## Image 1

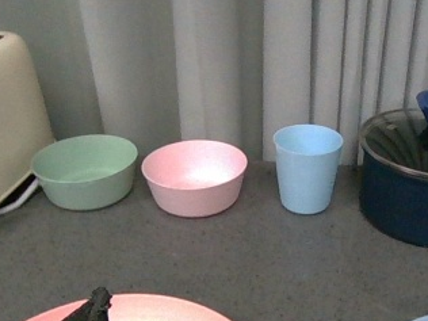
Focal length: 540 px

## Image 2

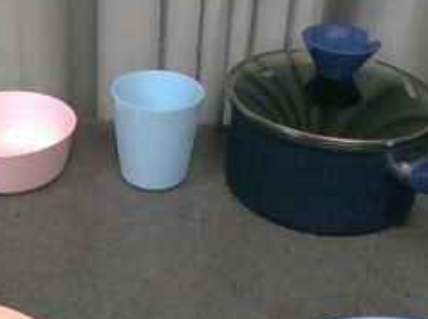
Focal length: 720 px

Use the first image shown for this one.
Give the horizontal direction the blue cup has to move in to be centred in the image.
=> left
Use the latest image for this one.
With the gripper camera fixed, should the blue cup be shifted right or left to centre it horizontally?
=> right
